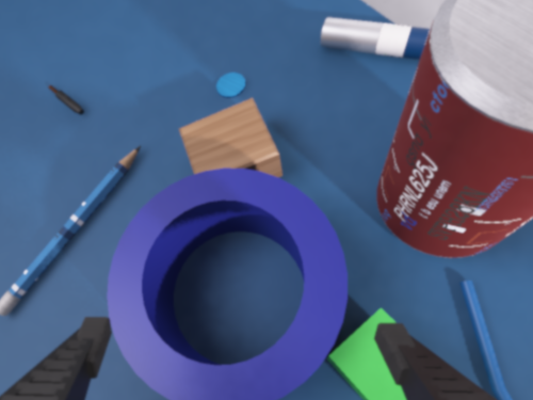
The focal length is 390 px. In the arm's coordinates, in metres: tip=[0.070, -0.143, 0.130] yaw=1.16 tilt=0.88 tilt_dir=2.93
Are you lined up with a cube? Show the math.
Cube: at (369, 368)
Going straight down, the gripper lands at: (268, 345)
Offset right in the picture ≈ 0.045 m
Offset up in the picture ≈ -0.011 m
Picture right, in the arm's axes = (cos(yaw), sin(yaw)) = (cos(1.16), sin(1.16)) = (0.399, 0.917)
Picture up, in the arm's axes = (-sin(yaw), cos(yaw)) = (-0.917, 0.399)
Move = offset right × picture right + offset up × picture up = 0.045 × (0.399, 0.917) + (-0.011) × (-0.917, 0.399) = (0.028, 0.037) m
Target = tip + move = (0.070, -0.143) + (0.028, 0.037) = (0.098, -0.106) m
Length of the move = √(0.028² + 0.037²) = 0.046 m
Lined up (within 0.02 m)? 0.046 ≥ 0.02, so no
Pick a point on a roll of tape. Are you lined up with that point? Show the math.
Roll of tape: at (163, 259)
Going straight down, the gripper lands at: (268, 345)
Offset right in the picture ≈ -0.052 m
Offset up in the picture ≈ 0.042 m
Picture right, in the arm's axes = (cos(yaw), sin(yaw)) = (cos(1.16), sin(1.16)) = (0.399, 0.917)
Picture up, in the arm's axes = (-sin(yaw), cos(yaw)) = (-0.917, 0.399)
Move = offset right × picture right + offset up × picture up = -0.052 × (0.399, 0.917) + 0.042 × (-0.917, 0.399) = (-0.059, -0.031) m
Target = tip + move = (0.070, -0.143) + (-0.059, -0.031) = (0.011, -0.174) m
Length of the move = √((-0.059)² + (-0.031)²) = 0.067 m
Lined up (within 0.02 m)? 0.067 ≥ 0.02, so no
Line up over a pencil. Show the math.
Pencil: at (64, 236)
Going straight down, the gripper lands at: (268, 345)
Offset right in the picture ≈ -0.129 m
Offset up in the picture ≈ 0.066 m
Picture right, in the arm's axes = (cos(yaw), sin(yaw)) = (cos(1.16), sin(1.16)) = (0.399, 0.917)
Picture up, in the arm's axes = (-sin(yaw), cos(yaw)) = (-0.917, 0.399)
Move = offset right × picture right + offset up × picture up = -0.129 × (0.399, 0.917) + 0.066 × (-0.917, 0.399) = (-0.112, -0.092) m
Target = tip + move = (0.070, -0.143) + (-0.112, -0.092) = (-0.042, -0.235) m
Length of the move = √((-0.112)² + (-0.092)²) = 0.145 m
Lined up already (within 0.02 m)? 0.145 ≥ 0.02, so no
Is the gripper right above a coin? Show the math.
Coin: at (230, 84)
Going straight down, the gripper lands at: (268, 345)
Offset right in the picture ≈ -0.020 m
Offset up in the picture ≈ 0.174 m
Picture right, in the arm's axes = (cos(yaw), sin(yaw)) = (cos(1.16), sin(1.16)) = (0.399, 0.917)
Picture up, in the arm's axes = (-sin(yaw), cos(yaw)) = (-0.917, 0.399)
Move = offset right × picture right + offset up × picture up = -0.020 × (0.399, 0.917) + 0.174 × (-0.917, 0.399) = (-0.168, 0.051) m
Target = tip + move = (0.070, -0.143) + (-0.168, 0.051) = (-0.098, -0.092) m
Length of the move = √((-0.168)² + 0.051²) = 0.176 m
Lined up (within 0.02 m)? 0.176 ≥ 0.02, so no
